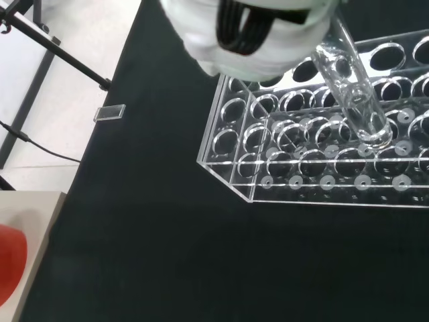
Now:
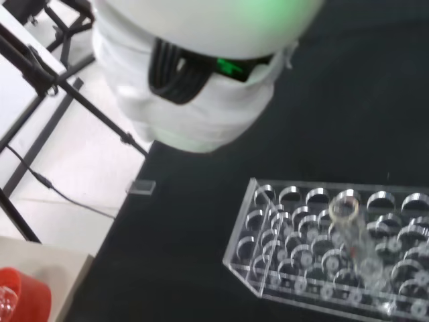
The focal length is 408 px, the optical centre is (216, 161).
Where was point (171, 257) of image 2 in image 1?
[149, 179]
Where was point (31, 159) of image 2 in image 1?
[18, 127]
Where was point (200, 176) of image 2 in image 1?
[173, 87]
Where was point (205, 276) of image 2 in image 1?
[188, 192]
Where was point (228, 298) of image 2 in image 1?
[215, 210]
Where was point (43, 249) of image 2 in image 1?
[15, 195]
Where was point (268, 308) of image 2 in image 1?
[261, 213]
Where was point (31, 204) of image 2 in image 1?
[24, 171]
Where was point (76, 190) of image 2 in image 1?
[69, 152]
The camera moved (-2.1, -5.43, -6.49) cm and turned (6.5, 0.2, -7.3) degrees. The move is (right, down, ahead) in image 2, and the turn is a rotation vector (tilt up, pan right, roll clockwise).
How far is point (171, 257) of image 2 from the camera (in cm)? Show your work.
Same point in image 1: (149, 179)
Lens distortion: small
With the camera's turn undone = (149, 179) rotated by (-6.5, -0.2, 7.3) degrees = (142, 217)
Shift in y = 217 - 257 = -40 px
Pixels from centre = 217 - 161 = 56 px
Depth = (focal length · move down - pixels from centre · move ahead) / shift = (408 · (-5.43) - 56 · (-6.49)) / (-40) = (-2215.44 - (-363.44)) / (-40) = -1852 / (-40) = 46.3 cm
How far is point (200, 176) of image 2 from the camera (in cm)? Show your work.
Same point in image 1: (173, 87)
Lens distortion: small
With the camera's turn undone = (173, 87) rotated by (-6.5, -0.2, 7.3) degrees = (179, 129)
Shift in y = 129 - 176 = -47 px
Pixels from centre = 129 - 161 = -32 px
Depth = (focal length · move down - pixels from centre · move ahead) / shift = (408 · (-5.43) - (-32) · (-6.49)) / (-47) = (-2215.44 - 207.68) / (-47) = -2423.12 / (-47) = 51.6 cm
